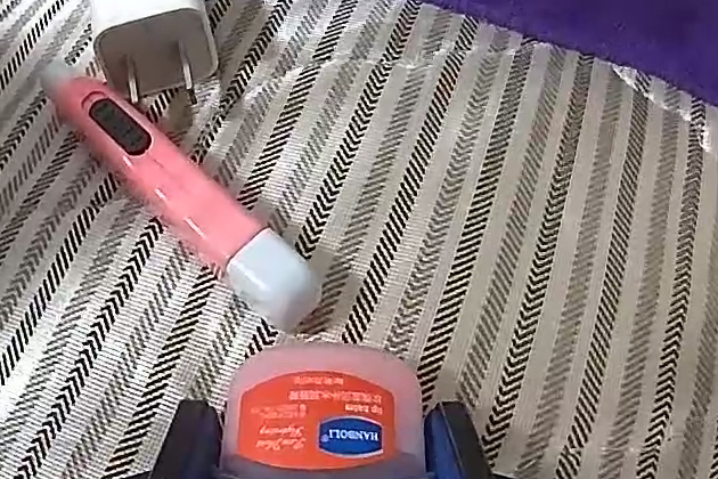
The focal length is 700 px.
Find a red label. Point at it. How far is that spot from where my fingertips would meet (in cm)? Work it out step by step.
Where the fingertips would meet: pixel (328, 436), depth ≈ 12.9 cm
Red label: pixel (304, 422), depth ≈ 10.6 cm
Forward = object depth − fingertip depth = 10.6 − 12.9 = -2.3 cm
Right of the fingertips ≈ -0.4 cm
Down from the fingertips ≈ -0.9 cm
Distance = √(forward² + right² + down²) = √((-2.3)² + (-0.4)² + (-0.9)²) = 2.5 cm
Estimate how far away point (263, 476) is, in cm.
10.2
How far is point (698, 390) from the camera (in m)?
0.126
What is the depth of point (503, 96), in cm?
16.1
